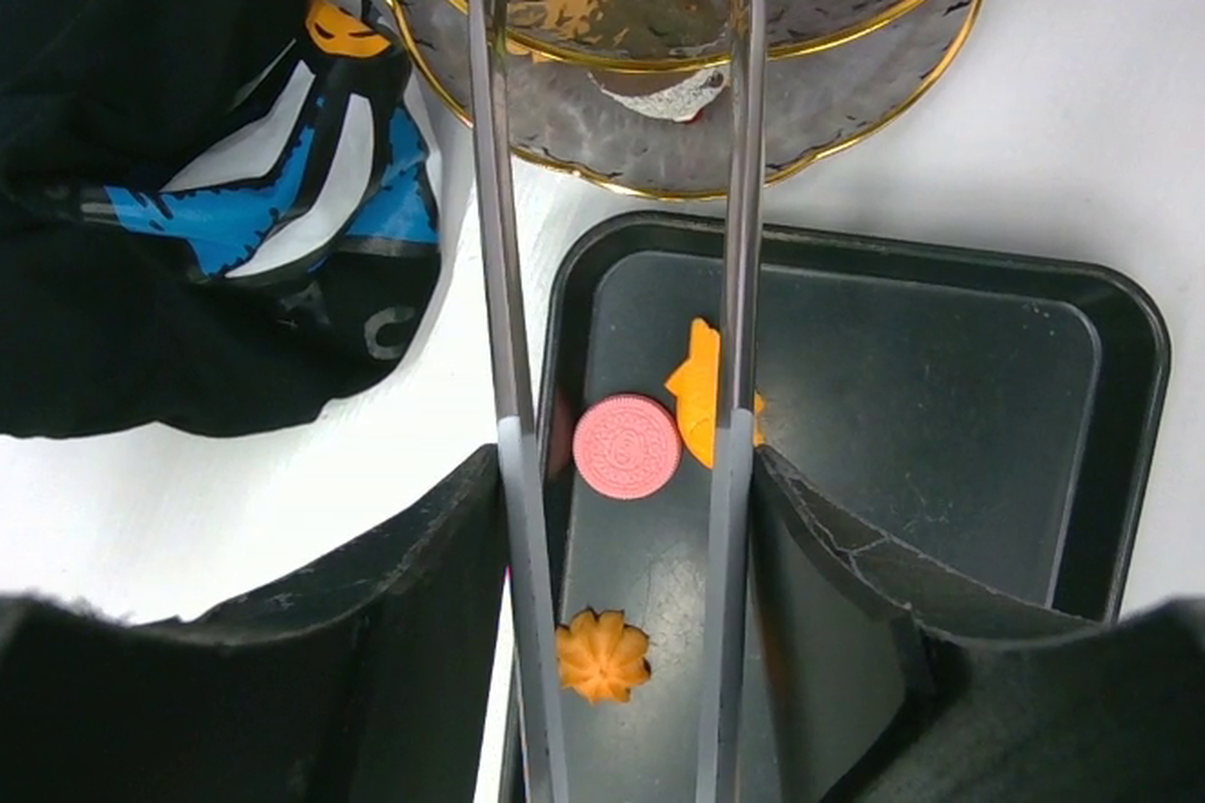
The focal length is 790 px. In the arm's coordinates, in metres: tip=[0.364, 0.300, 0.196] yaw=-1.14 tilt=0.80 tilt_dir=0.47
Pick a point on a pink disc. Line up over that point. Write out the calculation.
Pink disc: pixel (624, 435)
Going straight down, the gripper lands at: (647, 372)
Offset right in the image: about -0.010 m
Offset up in the image: about -0.026 m
Image right, in the arm's axes = (cos(yaw), sin(yaw)) = (cos(-1.14), sin(-1.14)) = (0.418, -0.909)
Image up, in the arm's axes = (-sin(yaw), cos(yaw)) = (0.909, 0.418)
Move = offset right * image right + offset up * image up = -0.010 * (0.418, -0.909) + (-0.026) * (0.909, 0.418) = (-0.028, -0.002) m
Goal = tip + move = (0.364, 0.300) + (-0.028, -0.002) = (0.336, 0.298) m
Distance to move = sqrt((-0.028)^2 + (-0.002)^2) = 0.028 m
Lined up before moving (within 0.02 m)? 0.028 >= 0.02, so no
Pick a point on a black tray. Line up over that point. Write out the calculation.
Black tray: pixel (962, 367)
Going straight down, the gripper lands at: (647, 372)
Offset right in the image: about 0.131 m
Offset up in the image: about 0.003 m
Image right, in the arm's axes = (cos(yaw), sin(yaw)) = (cos(-1.14), sin(-1.14)) = (0.418, -0.909)
Image up, in the arm's axes = (-sin(yaw), cos(yaw)) = (0.909, 0.418)
Move = offset right * image right + offset up * image up = 0.131 * (0.418, -0.909) + 0.003 * (0.909, 0.418) = (0.057, -0.118) m
Goal = tip + move = (0.364, 0.300) + (0.057, -0.118) = (0.421, 0.182) m
Distance to move = sqrt(0.057^2 + (-0.118)^2) = 0.131 m
Lined up before moving (within 0.02 m)? 0.131 >= 0.02, so no
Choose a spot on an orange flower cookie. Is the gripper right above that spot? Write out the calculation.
Orange flower cookie: pixel (602, 647)
Going straight down, the gripper lands at: (647, 372)
Offset right in the image: about -0.019 m
Offset up in the image: about -0.121 m
Image right, in the arm's axes = (cos(yaw), sin(yaw)) = (cos(-1.14), sin(-1.14)) = (0.418, -0.909)
Image up, in the arm's axes = (-sin(yaw), cos(yaw)) = (0.909, 0.418)
Move = offset right * image right + offset up * image up = -0.019 * (0.418, -0.909) + (-0.121) * (0.909, 0.418) = (-0.118, -0.033) m
Goal = tip + move = (0.364, 0.300) + (-0.118, -0.033) = (0.246, 0.267) m
Distance to move = sqrt((-0.118)^2 + (-0.033)^2) = 0.123 m
Lined up (within 0.02 m)? 0.123 >= 0.02, so no
